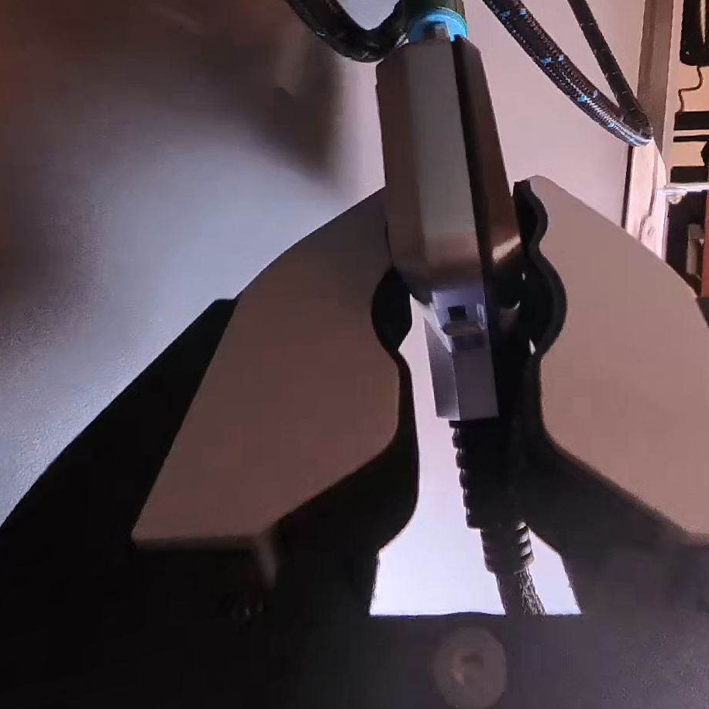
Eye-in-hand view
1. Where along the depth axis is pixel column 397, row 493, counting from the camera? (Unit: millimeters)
78mm
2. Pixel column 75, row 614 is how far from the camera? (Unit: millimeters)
68mm
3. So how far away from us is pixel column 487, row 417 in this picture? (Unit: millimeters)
105mm
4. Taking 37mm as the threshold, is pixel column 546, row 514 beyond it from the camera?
yes
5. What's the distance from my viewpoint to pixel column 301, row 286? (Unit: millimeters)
100mm
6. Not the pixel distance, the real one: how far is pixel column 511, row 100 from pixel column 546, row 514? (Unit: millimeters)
222mm
